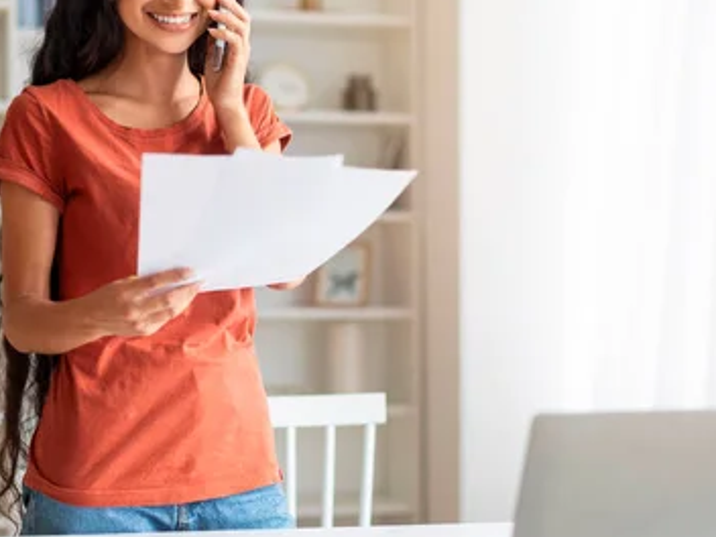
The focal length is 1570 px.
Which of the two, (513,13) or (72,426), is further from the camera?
(513,13)

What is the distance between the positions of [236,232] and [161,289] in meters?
0.11

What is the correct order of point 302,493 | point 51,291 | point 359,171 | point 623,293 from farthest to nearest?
point 302,493, point 623,293, point 51,291, point 359,171

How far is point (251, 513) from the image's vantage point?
1.87 metres

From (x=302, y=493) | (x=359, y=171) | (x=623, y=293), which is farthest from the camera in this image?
(x=302, y=493)

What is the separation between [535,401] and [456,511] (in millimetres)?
340

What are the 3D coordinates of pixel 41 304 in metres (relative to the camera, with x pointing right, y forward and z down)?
(-0.36, 1.80, 0.04)

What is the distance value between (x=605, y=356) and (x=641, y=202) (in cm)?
37

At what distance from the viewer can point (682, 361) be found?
3416mm

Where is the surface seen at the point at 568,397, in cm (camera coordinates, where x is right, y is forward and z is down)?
(52, 392, 32)

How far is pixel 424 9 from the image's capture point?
13.9 ft

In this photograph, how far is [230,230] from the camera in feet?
5.27

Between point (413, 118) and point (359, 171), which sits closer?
point (359, 171)

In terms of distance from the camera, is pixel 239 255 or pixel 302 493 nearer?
pixel 239 255

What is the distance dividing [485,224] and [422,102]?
462 millimetres

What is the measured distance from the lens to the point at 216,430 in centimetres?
183

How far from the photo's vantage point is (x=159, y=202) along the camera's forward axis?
5.02 feet

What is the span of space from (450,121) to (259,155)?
2521mm

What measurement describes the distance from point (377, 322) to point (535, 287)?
64 cm

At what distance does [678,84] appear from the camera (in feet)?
11.2

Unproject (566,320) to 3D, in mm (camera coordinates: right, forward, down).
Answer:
(518, 3930, 129)

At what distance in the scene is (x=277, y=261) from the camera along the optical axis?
171cm

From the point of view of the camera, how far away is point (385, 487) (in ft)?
14.5
